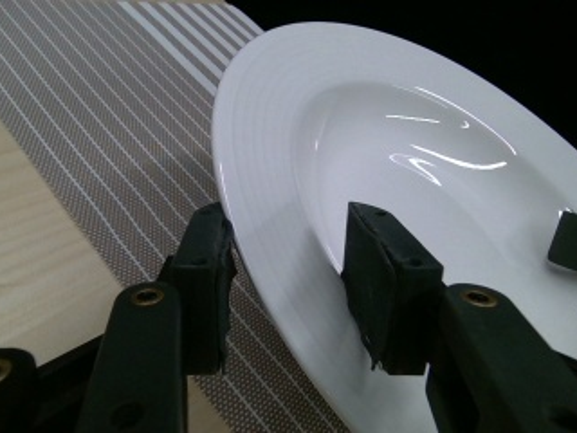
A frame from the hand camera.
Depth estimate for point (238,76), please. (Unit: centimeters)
12.8 centimeters
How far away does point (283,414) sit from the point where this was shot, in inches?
6.8 inches
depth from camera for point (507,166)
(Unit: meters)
0.207 meters
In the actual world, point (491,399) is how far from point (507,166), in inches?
7.1 inches
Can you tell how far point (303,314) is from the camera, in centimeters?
9.0 centimeters
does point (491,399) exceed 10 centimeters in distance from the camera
No
